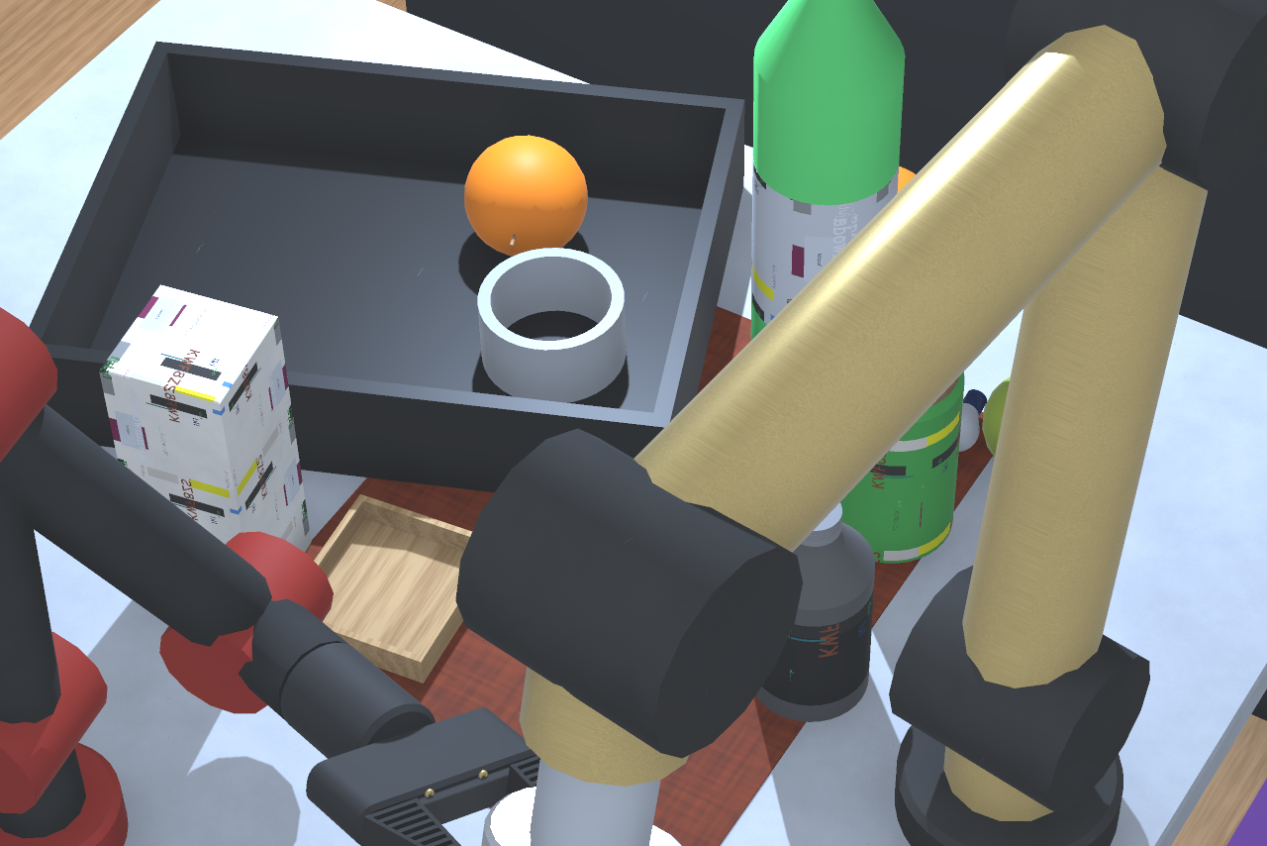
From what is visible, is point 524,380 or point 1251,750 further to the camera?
point 1251,750

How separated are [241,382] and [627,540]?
1.777ft

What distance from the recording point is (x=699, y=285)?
1.87 metres

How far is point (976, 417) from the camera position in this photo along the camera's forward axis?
1.86 meters

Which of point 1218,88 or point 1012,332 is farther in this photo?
point 1012,332

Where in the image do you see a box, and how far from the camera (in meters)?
[209, 415], 1.656 meters

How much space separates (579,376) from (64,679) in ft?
1.40

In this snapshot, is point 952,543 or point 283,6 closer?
point 952,543

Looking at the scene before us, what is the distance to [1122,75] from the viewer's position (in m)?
1.30

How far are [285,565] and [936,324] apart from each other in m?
0.53

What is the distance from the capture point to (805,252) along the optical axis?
1.83m

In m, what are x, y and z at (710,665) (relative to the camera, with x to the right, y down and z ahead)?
(0.030, 0.094, 1.182)

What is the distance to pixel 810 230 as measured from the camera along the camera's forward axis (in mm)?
1814

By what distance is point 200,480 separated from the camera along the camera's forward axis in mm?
1701

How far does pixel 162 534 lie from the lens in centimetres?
154.3

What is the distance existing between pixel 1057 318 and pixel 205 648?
1.668 ft

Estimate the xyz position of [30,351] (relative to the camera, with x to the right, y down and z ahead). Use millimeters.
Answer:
(-282, -34, 1422)

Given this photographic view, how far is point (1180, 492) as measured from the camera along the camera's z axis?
1845mm
